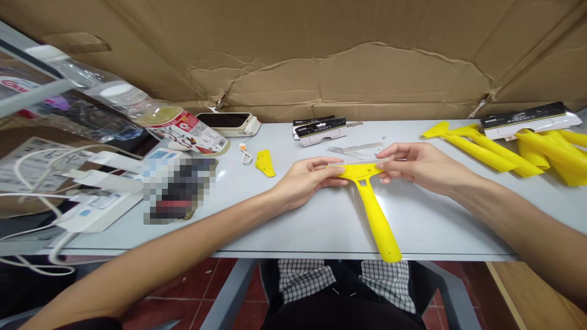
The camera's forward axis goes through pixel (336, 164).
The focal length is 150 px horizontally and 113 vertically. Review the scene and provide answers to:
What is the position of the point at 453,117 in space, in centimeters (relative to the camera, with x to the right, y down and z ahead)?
(32.0, -16.9, 40.1)

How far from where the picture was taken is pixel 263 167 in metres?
0.32

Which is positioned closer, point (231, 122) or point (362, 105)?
point (362, 105)

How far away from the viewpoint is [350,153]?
0.33 meters

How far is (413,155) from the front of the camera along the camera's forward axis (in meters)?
0.22

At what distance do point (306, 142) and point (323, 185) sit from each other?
14.1cm

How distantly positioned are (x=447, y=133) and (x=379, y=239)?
1.097ft

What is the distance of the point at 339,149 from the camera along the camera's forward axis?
0.34m

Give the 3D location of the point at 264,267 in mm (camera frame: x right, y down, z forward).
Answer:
(-209, 403, 431)

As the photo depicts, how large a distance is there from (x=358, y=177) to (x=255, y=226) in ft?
0.61

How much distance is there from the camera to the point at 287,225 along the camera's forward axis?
24.1cm

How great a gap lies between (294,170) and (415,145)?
0.19m

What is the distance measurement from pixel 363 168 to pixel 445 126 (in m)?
0.28

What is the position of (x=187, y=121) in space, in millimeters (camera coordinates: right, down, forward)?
(-273, -103, 271)

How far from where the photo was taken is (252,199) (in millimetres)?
205

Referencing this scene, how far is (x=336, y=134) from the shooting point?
342mm

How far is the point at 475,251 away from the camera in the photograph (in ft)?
0.72

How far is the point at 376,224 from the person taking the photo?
214mm

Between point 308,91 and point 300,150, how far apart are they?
0.19m
